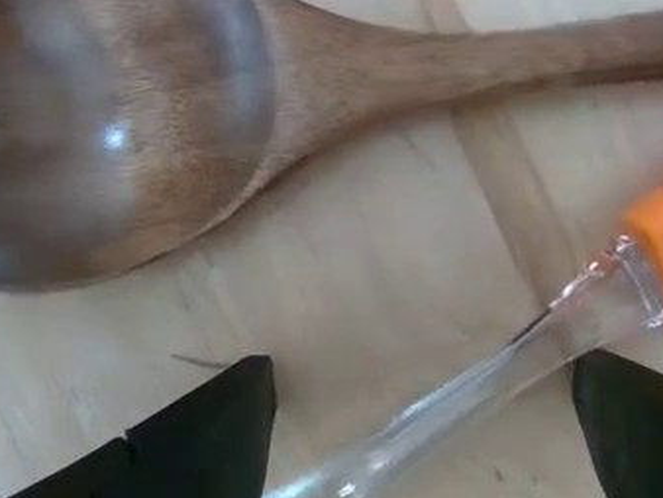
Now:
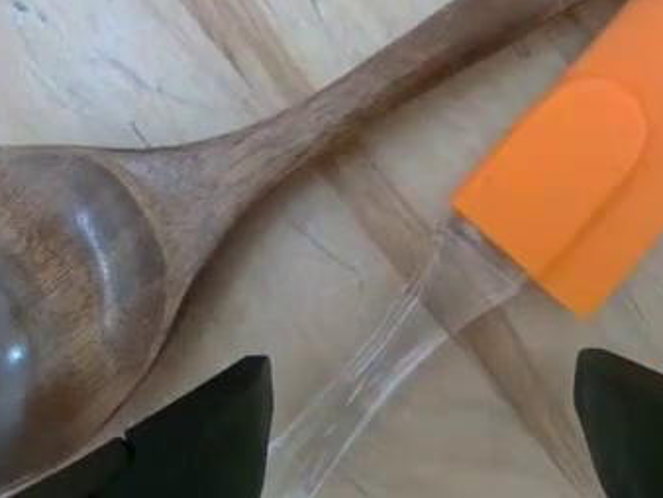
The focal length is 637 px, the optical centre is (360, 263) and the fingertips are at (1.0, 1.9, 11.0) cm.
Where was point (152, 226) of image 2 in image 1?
[275, 84]
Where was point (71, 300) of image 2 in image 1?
[144, 122]
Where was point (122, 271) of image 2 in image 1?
[217, 117]
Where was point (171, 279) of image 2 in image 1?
[271, 149]
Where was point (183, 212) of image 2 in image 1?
[316, 85]
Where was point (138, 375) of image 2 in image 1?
[196, 230]
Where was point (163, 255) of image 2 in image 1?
[274, 120]
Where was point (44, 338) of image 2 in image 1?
[98, 148]
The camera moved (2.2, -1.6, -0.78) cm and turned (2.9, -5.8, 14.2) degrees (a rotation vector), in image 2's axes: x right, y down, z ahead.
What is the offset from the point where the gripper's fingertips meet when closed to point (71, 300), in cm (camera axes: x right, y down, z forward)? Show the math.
Match in image 1: (144, 122)
Lens distortion: small
Without the rotation = (144, 122) rotated by (-2.9, 5.8, -14.2) degrees = (192, 206)
Parallax in x = 192 - 71 = 121 px
Pixels from centre = 192 - 360 = -168 px
Depth = (focal length * move right - pixels from centre * move ahead) / parallax = (637 * 2.2 - (-168) * (-0.78)) / 121 = (1401.4 - 131.04) / 121 = 1270.36 / 121 = 10.5 cm
Right of the camera = (x - centre x) * depth / focal length = (71 - 360) * 10.5 / 637 = -4.8 cm
Down from the camera = (y - centre y) * depth / focal length = (300 - 263) * 10.5 / 637 = 0.6 cm
Offset = (right, down, depth) - fingertips = (-4.8, 0.6, 10.5) - (1.0, 1.9, 11.0) = (-5.8, -1.3, -0.5) cm
If I closed now, would that point be between the fingertips? no
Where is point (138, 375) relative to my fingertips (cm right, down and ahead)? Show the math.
Match in image 1: (196, 230)
Lens distortion: small
Without the rotation = (196, 230) rotated by (-2.9, 5.8, -14.2) degrees = (264, 295)
Parallax in x = 264 - 138 = 126 px
Pixels from centre = 264 - 360 = -96 px
Depth = (focal length * move right - pixels from centre * move ahead) / parallax = (637 * 2.2 - (-96) * (-0.78)) / 126 = (1401.4 - 74.88) / 126 = 1326.52 / 126 = 10.5 cm
Right of the camera = (x - centre x) * depth / focal length = (138 - 360) * 10.5 / 637 = -3.7 cm
Down from the camera = (y - centre y) * depth / focal length = (375 - 263) * 10.5 / 637 = 1.8 cm
Offset = (right, down, depth) - fingertips = (-3.7, 1.8, 10.5) - (1.0, 1.9, 11.0) = (-4.7, -0.1, -0.5) cm
If I closed now, would that point be between the fingertips? maybe
